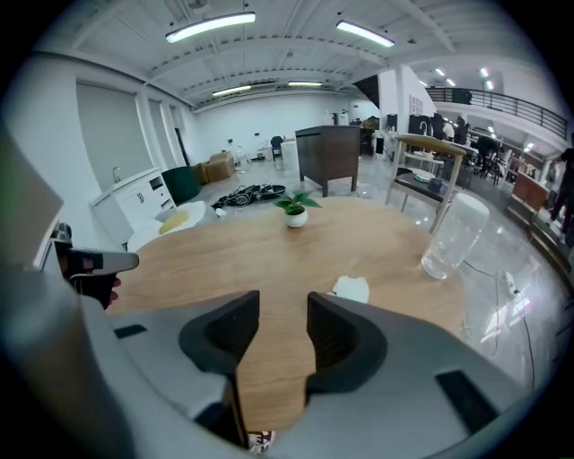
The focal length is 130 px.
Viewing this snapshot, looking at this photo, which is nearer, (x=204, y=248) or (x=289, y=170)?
(x=204, y=248)

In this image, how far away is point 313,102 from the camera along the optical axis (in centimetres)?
380.8

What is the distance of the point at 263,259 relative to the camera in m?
0.273

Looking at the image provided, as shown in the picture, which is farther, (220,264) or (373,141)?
(373,141)

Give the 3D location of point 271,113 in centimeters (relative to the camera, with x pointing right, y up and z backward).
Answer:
(-46.8, 398.9, -392.2)

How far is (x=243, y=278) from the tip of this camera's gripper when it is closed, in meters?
0.156

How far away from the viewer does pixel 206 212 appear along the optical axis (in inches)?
44.01

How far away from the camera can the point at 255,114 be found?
12.674ft

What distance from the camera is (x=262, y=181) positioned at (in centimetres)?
242.2

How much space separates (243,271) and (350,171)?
154.6 cm

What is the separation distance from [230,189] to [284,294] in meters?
2.507

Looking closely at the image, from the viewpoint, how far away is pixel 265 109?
3.829 m

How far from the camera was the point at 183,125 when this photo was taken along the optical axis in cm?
295.4

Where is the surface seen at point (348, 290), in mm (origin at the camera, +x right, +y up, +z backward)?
(91, -92, -172)

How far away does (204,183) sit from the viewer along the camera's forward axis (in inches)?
128.00

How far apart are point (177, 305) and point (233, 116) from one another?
5.630m

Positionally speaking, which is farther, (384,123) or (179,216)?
(384,123)

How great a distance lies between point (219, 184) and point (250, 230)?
3090mm

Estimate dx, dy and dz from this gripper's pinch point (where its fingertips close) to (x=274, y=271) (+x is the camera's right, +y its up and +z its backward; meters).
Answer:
(-0.011, -0.031, -0.138)

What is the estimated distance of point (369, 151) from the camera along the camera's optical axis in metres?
3.690

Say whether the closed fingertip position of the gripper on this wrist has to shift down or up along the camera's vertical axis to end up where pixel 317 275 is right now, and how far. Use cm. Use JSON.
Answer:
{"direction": "down", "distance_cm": 3.3}

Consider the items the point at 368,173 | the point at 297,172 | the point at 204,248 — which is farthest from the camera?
the point at 297,172

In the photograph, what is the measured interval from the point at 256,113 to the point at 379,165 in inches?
167.63

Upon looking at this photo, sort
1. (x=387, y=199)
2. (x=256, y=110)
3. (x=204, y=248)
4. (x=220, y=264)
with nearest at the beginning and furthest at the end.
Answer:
(x=220, y=264) < (x=204, y=248) < (x=387, y=199) < (x=256, y=110)

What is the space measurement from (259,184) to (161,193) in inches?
61.51

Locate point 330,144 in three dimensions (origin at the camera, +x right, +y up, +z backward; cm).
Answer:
(44.8, 79.9, -116.3)

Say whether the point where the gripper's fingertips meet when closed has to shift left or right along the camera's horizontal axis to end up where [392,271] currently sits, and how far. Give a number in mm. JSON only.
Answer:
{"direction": "right", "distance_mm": 200}
